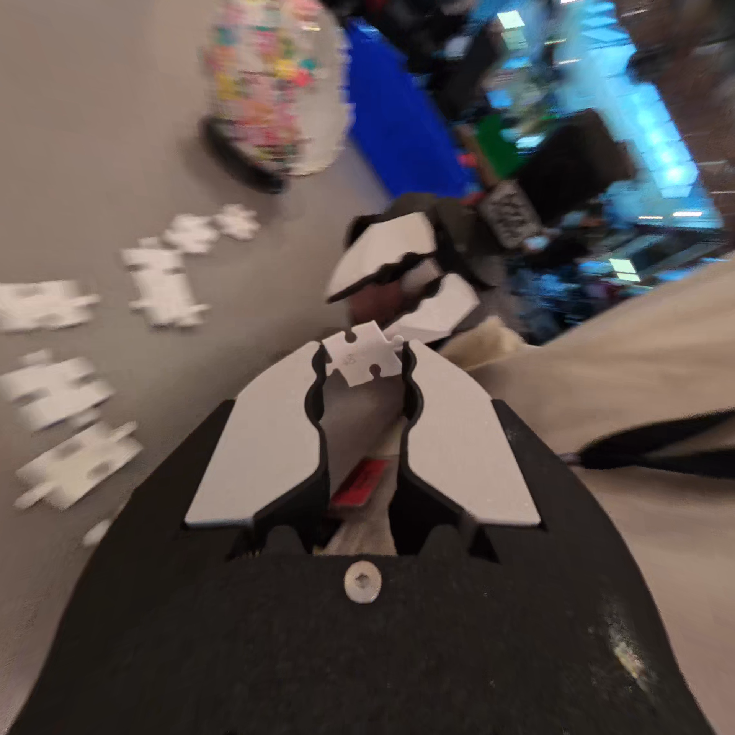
Operator: Find the real distance, not the image one, between the surface at (x=618, y=270) and the surface at (x=331, y=512). (Unit: centimeters)
Robot: 577.9 centimeters
Operator: Find the distance between the surface at (x=656, y=45) and the surface at (x=441, y=194). (Unit: centimeters)
Robot: 596.2 centimeters
Operator: how far past the surface at (x=216, y=534) is the surface at (x=618, y=270), depth-wise
(Unit: centimeters)
Robot: 440.1 centimeters
Operator: Along the optical axis, what's the offset from the surface at (x=660, y=469) to the surface at (x=656, y=45)? (Unit: centimeters)
Robot: 359.2 centimeters
